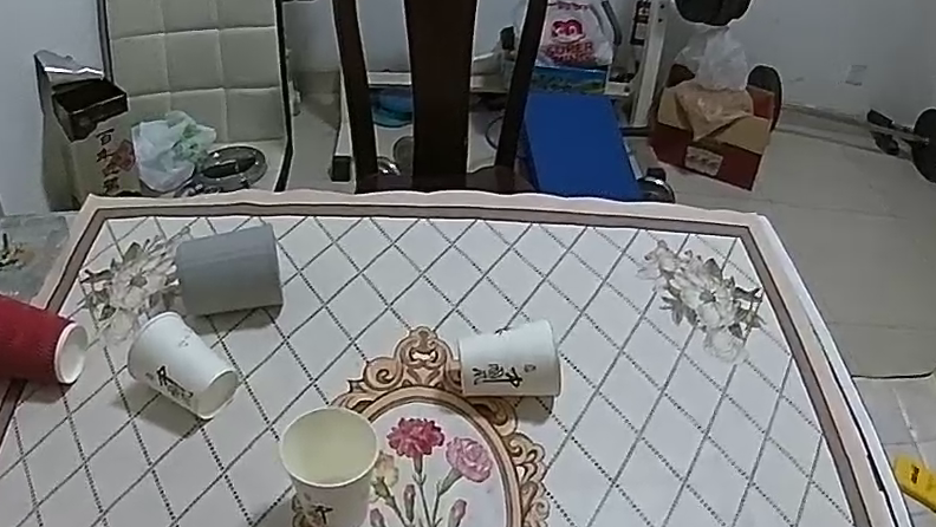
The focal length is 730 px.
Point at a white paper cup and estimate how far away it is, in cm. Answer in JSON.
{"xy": [329, 468], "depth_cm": 54.9}
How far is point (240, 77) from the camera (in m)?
1.516
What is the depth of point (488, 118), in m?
2.320
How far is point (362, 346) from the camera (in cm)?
73.9
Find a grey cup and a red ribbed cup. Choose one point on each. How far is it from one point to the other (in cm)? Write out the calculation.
Grey cup: at (228, 267), depth ≈ 71.7 cm
Red ribbed cup: at (21, 338), depth ≈ 65.4 cm
Gap in the image plane ≈ 21.4 cm
Depth gap = 71.7 − 65.4 = 6.3 cm
Straight-line distance = √(gap in the image plane² + depth gap²) = √(21.4² + 6.3²) = 22.3 cm
